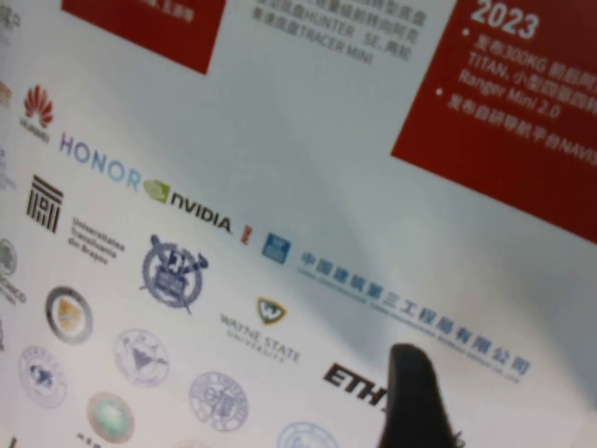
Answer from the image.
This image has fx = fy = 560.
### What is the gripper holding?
Nothing that can be seen

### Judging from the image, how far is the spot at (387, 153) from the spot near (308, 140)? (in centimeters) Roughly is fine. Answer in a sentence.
My estimate is 2 cm.

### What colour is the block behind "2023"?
Dark red

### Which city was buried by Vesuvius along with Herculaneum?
Pompeii was buried when Vesuvius erupted in AD 79.

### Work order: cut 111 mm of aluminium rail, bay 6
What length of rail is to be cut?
111 mm

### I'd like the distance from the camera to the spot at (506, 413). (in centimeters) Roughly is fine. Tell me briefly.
13 cm or so.

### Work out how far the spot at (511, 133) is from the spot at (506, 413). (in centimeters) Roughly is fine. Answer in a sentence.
I get 6 cm.

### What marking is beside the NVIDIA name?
A green eye-like logo sits just to the left of the name.

